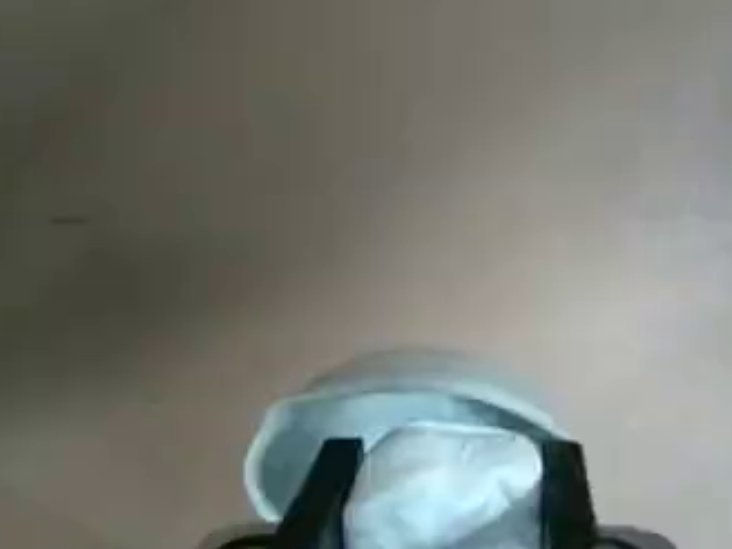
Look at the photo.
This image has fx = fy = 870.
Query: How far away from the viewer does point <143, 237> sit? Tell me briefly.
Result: It's roughly 38.7 centimetres from the lens.
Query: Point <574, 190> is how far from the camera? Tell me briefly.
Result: About 33.9 centimetres from the camera.
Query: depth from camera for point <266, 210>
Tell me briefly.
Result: It's 36.8 centimetres away.
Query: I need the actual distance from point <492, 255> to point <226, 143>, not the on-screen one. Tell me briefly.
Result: It comes to 11.7 centimetres.
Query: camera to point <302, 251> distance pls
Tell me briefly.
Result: Approximately 38.0 centimetres.
